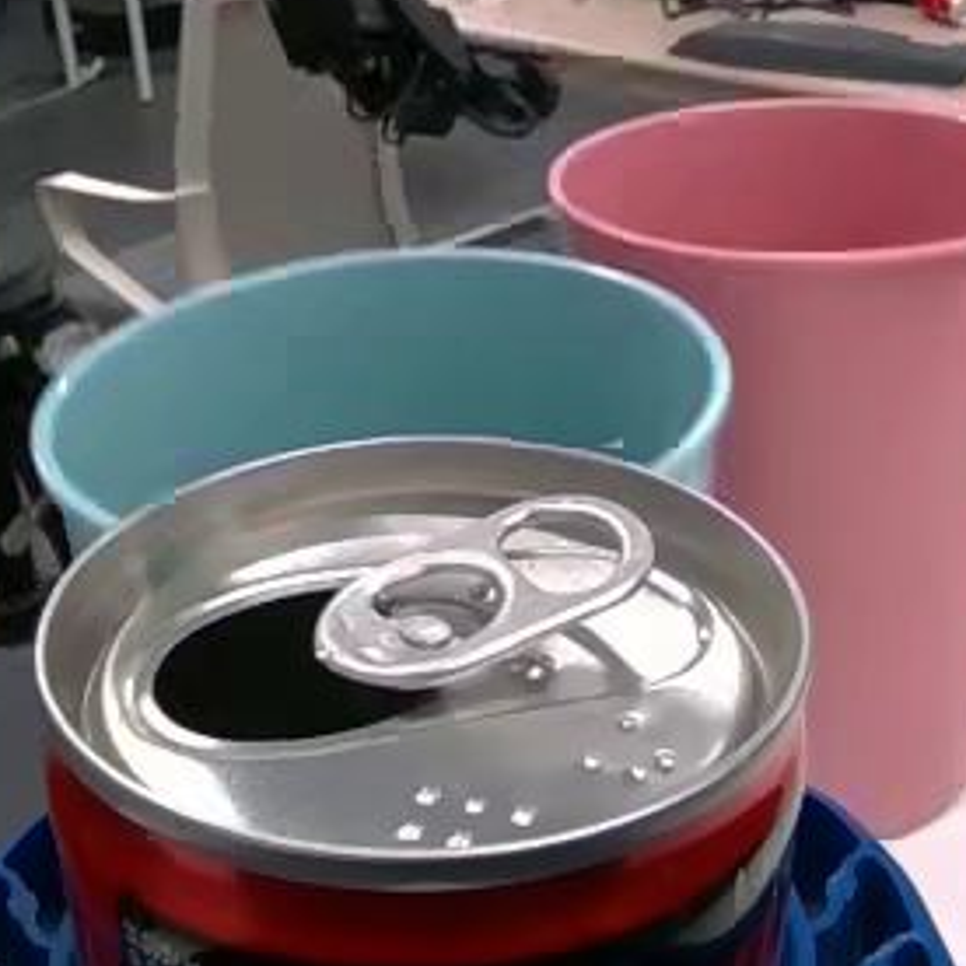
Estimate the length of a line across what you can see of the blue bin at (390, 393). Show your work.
Real size: about 16.1 cm
Opposite edges: (36, 419), (719, 350)
Size in pixels = sqrt((719 - 36)^2 + (419 - 350)^2) = 686 px
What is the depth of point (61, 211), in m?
2.016
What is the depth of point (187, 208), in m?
1.894
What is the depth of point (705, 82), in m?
1.834
